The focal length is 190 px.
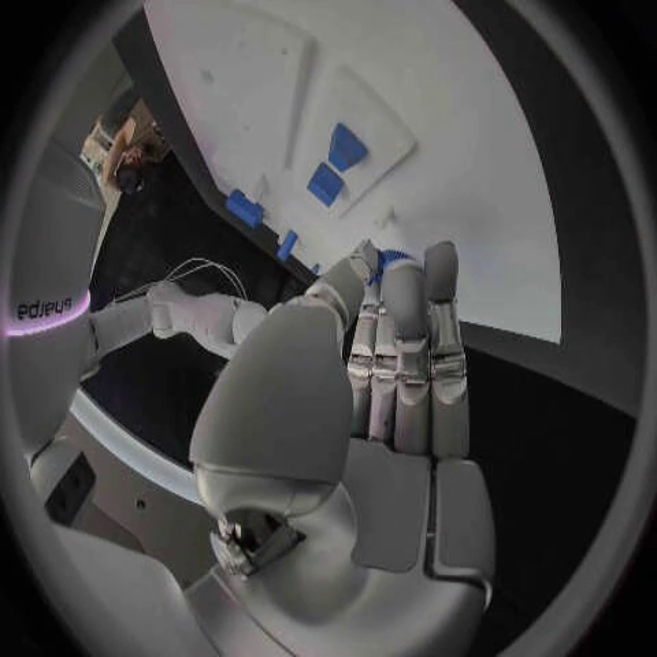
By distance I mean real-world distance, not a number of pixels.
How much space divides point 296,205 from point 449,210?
0.17 m

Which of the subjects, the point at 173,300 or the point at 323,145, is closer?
the point at 323,145

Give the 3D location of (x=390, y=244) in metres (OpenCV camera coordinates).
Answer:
(0.058, -0.067, 0.172)

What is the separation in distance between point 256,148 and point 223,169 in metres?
0.10

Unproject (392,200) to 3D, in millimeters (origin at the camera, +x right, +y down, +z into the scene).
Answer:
(45, -77, 122)

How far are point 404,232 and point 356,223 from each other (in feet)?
0.17

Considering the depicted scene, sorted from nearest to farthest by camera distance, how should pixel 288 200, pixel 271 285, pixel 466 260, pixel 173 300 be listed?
pixel 466 260 < pixel 288 200 < pixel 173 300 < pixel 271 285

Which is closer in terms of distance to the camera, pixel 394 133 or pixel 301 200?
pixel 394 133

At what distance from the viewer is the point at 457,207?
90mm

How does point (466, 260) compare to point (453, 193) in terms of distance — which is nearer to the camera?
point (453, 193)

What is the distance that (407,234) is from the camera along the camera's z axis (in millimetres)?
144

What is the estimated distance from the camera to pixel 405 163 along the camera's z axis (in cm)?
8.9

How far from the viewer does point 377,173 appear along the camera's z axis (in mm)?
101

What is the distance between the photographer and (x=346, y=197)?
5.52 inches

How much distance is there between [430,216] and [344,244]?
0.13 m

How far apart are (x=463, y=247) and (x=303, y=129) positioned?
0.442ft

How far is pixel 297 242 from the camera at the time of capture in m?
0.30

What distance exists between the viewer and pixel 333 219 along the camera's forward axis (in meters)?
0.19

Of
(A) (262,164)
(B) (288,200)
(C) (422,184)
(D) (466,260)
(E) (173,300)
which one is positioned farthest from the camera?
(E) (173,300)

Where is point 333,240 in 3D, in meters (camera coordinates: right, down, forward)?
(0.001, -0.092, 0.231)

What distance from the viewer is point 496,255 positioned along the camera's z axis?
0.09 m

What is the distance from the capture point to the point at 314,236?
0.817 ft

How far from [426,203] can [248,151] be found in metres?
0.17
